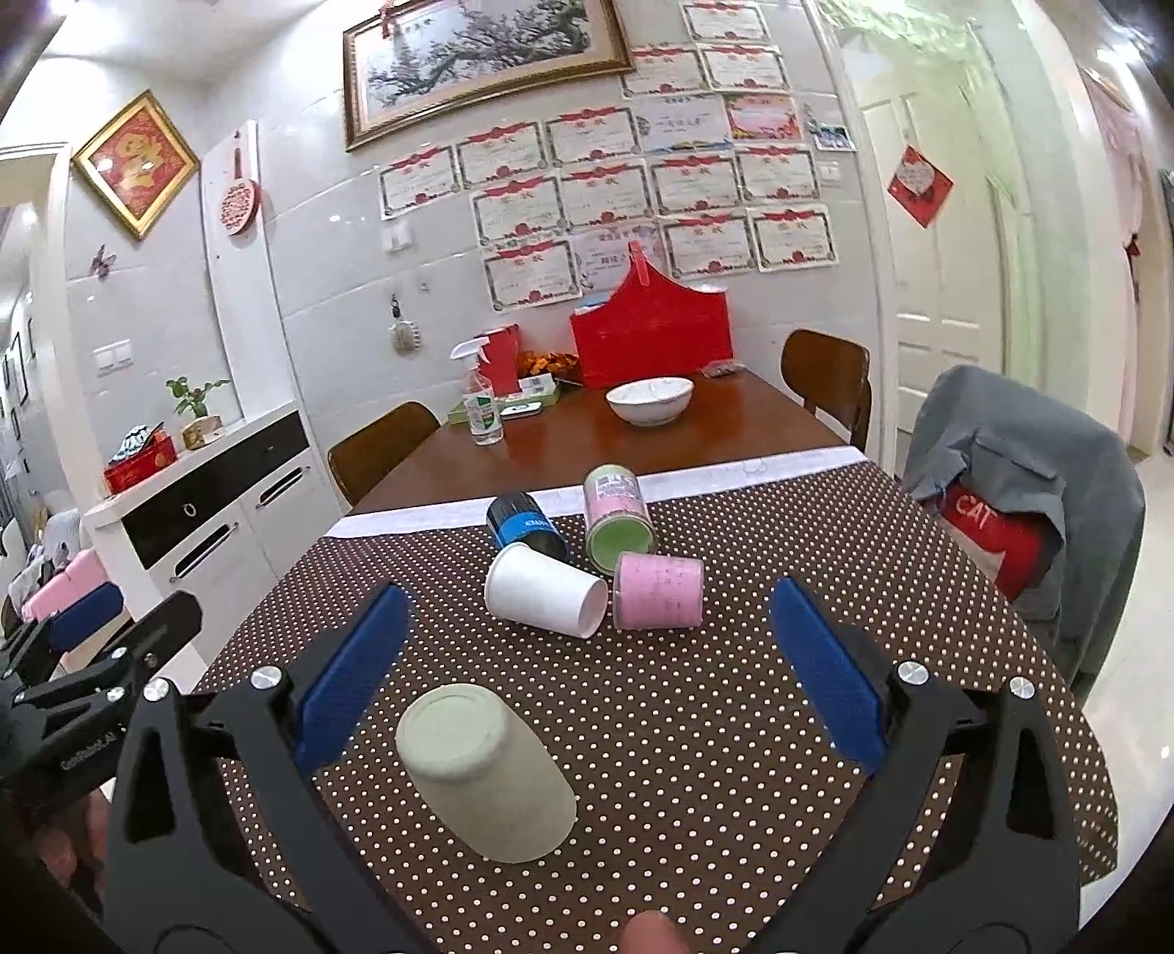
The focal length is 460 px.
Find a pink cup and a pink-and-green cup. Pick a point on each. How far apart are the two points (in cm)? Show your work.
Pink cup: at (658, 591), depth ≈ 33.8 cm
Pink-and-green cup: at (618, 518), depth ≈ 42.8 cm
Difference in the image plane ≈ 5.3 cm
Depth difference = 42.8 − 33.8 = 9.0 cm
Total distance = √(difference in the image plane² + depth difference²) = √(5.3² + 9.0²) = 10.4 cm
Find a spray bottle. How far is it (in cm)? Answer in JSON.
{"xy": [480, 401], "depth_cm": 92.1}
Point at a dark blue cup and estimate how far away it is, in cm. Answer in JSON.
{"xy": [524, 525], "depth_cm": 44.6}
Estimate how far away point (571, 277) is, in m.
1.306
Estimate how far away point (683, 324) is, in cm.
114.2
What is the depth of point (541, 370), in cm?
128.7
